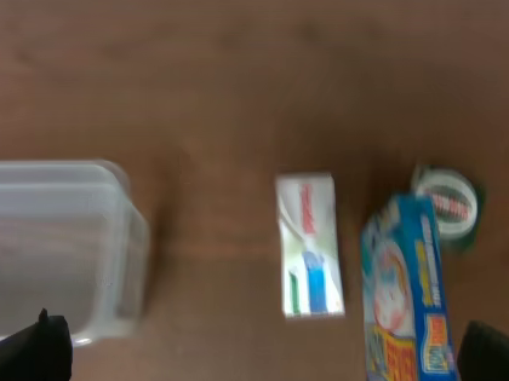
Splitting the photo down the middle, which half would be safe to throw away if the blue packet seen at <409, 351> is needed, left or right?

left

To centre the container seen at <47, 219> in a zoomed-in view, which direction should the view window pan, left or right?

left

